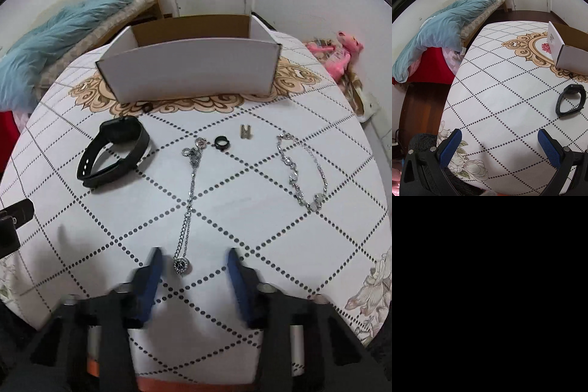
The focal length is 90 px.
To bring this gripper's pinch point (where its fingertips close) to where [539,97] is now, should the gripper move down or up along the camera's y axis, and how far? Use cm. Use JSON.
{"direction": "up", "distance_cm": 4.2}

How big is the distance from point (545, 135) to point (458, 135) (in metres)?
0.10

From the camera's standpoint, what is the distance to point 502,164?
130 millimetres

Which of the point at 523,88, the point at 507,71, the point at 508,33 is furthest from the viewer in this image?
the point at 508,33

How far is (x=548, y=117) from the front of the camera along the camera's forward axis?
0.444 ft

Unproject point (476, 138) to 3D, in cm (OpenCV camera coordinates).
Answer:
(-2.7, 7.5, 16.0)

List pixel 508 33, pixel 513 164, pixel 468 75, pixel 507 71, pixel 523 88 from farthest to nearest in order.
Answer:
pixel 508 33
pixel 468 75
pixel 507 71
pixel 523 88
pixel 513 164

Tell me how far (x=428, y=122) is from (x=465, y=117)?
86.5 cm

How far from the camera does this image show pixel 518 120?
0.15 metres

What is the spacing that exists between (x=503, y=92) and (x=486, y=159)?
0.433 feet

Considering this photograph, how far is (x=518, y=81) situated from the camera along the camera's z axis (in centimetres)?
17.8

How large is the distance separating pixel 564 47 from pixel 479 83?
0.19 m

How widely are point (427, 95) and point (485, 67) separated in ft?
3.40

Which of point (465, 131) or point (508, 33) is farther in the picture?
point (508, 33)

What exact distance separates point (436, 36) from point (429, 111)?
2.597ft

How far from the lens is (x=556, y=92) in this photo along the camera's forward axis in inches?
5.70

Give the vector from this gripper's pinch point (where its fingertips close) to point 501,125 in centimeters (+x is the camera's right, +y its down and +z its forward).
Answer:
(0.6, 0.7, 2.8)

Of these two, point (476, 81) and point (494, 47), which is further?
point (494, 47)

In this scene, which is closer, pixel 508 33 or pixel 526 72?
pixel 526 72

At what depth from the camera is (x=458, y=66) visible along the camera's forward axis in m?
0.43

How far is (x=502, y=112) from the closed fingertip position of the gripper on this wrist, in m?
0.04

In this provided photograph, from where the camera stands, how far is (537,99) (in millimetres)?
153

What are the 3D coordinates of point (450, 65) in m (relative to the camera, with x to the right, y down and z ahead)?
(-0.205, -0.167, 0.430)

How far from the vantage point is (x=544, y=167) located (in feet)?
0.34

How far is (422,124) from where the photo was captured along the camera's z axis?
0.81 m

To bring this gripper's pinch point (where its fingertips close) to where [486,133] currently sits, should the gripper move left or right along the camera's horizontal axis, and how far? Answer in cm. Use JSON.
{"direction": "left", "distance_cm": 2.0}

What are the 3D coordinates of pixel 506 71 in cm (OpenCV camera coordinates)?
(3.6, -5.8, 19.6)
